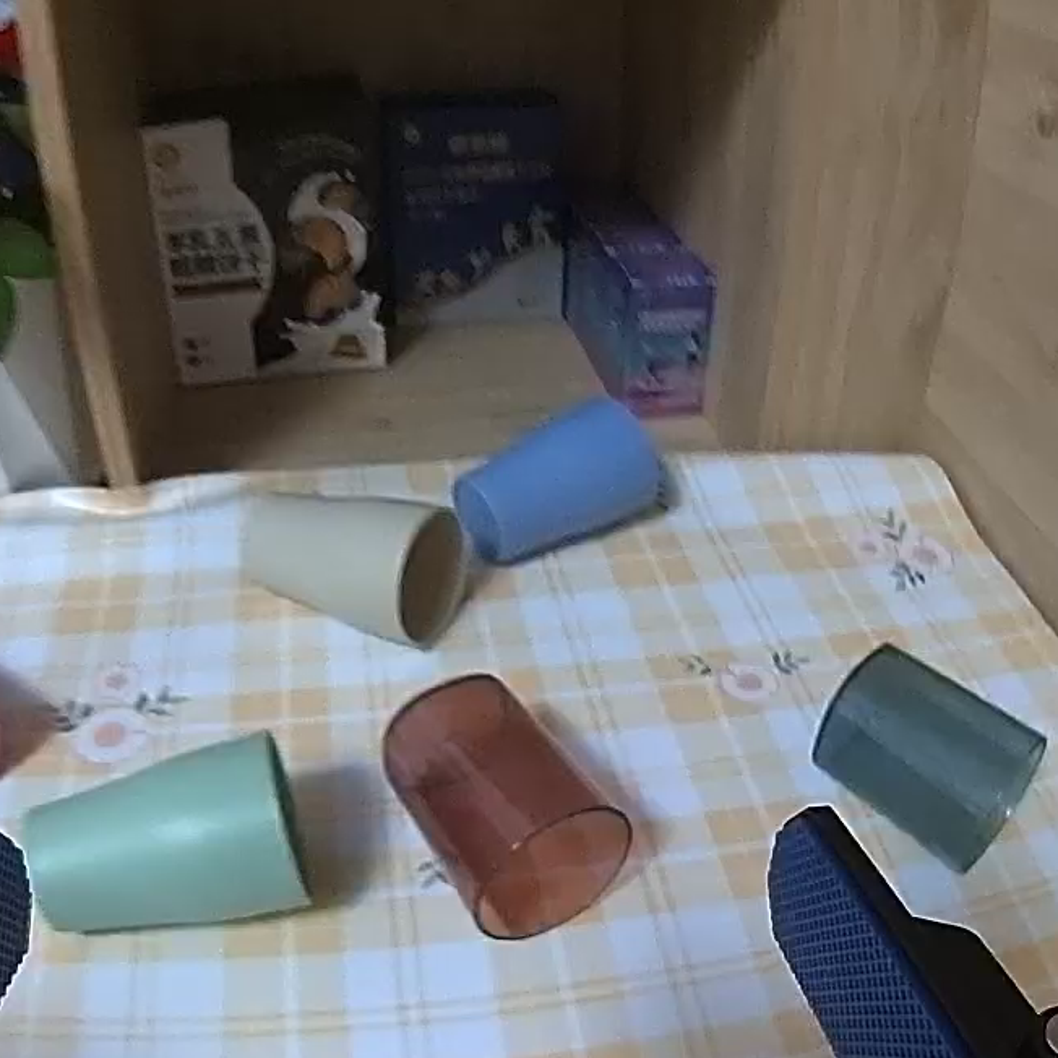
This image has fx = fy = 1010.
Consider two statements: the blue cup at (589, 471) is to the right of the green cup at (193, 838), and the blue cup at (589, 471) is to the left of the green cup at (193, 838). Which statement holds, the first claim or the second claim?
the first claim
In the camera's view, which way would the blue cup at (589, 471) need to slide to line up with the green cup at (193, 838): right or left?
left
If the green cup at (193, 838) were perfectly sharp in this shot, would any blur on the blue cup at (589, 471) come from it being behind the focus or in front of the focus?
behind the focus
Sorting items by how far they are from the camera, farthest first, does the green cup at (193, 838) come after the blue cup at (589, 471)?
yes
